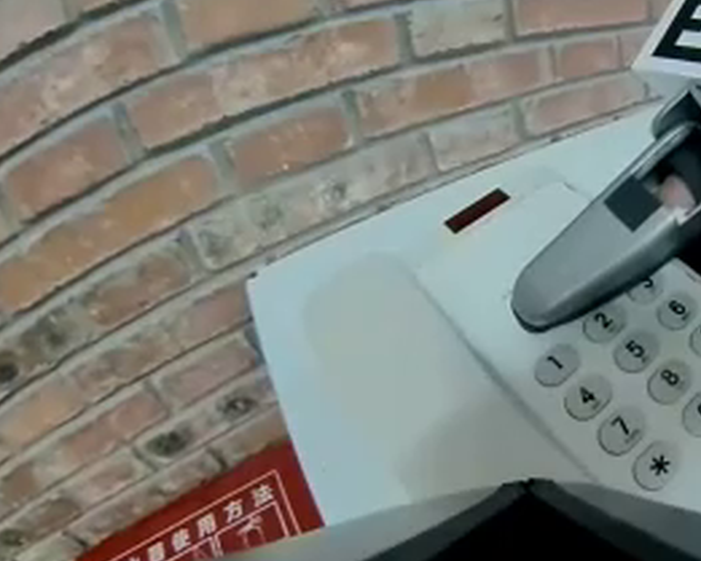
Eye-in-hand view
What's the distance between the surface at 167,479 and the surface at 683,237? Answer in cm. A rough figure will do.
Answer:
About 57 cm, straight-line.
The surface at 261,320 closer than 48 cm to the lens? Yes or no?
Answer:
yes
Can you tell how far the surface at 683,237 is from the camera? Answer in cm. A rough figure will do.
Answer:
Close to 11 cm.
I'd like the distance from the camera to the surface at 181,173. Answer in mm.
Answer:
The camera is 352 mm from the surface at 181,173.
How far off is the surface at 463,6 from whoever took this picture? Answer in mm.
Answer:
Somewhere near 343 mm.
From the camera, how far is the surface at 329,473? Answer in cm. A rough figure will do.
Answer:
It's about 22 cm away.
